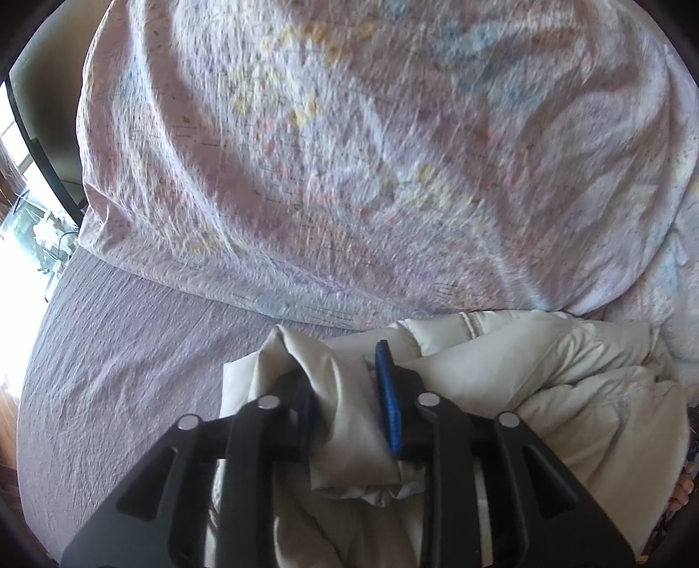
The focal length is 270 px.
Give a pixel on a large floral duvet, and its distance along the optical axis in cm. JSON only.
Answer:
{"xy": [350, 153], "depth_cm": 11.0}

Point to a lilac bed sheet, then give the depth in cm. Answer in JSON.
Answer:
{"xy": [132, 349], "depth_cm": 15.9}

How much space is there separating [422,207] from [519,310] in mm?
106

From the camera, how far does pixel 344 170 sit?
0.118 metres

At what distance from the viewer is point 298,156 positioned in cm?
12.0

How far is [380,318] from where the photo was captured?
18.6 cm

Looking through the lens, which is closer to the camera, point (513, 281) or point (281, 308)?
point (513, 281)

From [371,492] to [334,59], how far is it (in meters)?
0.168

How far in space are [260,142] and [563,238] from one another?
0.174 meters

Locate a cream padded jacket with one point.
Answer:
[546,385]

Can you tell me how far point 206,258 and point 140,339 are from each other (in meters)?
0.088

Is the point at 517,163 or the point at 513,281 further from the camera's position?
the point at 513,281

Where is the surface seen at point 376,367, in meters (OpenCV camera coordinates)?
(0.012, 0.034, 0.107)

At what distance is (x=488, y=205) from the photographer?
107 millimetres

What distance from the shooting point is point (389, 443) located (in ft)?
0.252

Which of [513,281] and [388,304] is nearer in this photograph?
[513,281]

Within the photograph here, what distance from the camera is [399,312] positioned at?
0.179 meters

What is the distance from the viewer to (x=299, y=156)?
4.70 inches

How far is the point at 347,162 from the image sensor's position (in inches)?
4.50

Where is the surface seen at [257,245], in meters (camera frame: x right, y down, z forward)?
(-0.056, -0.024, 0.158)
